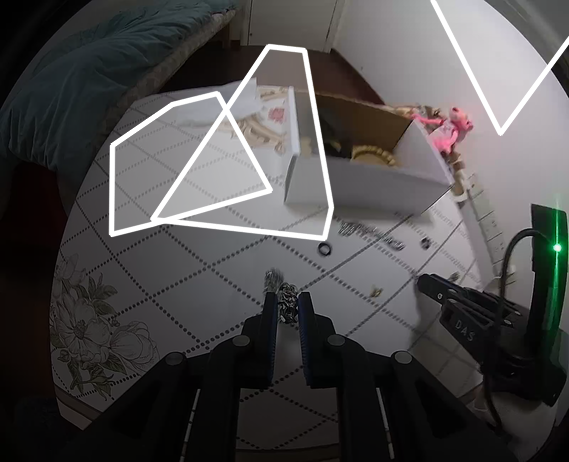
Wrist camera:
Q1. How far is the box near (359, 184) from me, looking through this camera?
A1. From where the picture was taken, the box near (359, 184) is about 18.8 cm away.

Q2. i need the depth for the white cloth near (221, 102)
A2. The camera's distance to the white cloth near (221, 102) comes out to 27.1 cm.

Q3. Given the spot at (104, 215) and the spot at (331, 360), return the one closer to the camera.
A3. From the camera's viewpoint, the closer of the spot at (104, 215) and the spot at (331, 360) is the spot at (331, 360).

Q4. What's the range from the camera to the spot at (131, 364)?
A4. The distance between the lens and the spot at (131, 364) is 13.2 cm.

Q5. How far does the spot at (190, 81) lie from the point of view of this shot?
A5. The camera depth at the spot at (190, 81) is 105.0 cm.

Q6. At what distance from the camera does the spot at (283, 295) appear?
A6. The range from the camera to the spot at (283, 295) is 13.1 cm.

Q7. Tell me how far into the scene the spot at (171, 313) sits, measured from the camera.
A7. Looking through the camera, the spot at (171, 313) is about 15.9 cm away.

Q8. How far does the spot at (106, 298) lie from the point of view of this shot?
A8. The spot at (106, 298) lies at roughly 15.0 cm from the camera.

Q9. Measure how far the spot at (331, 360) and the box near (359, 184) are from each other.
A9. The real-world distance between the spot at (331, 360) and the box near (359, 184) is approximately 16.0 cm.

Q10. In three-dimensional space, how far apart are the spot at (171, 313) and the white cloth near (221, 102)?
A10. The estimated distance from the white cloth near (221, 102) to the spot at (171, 313) is 29.3 cm.

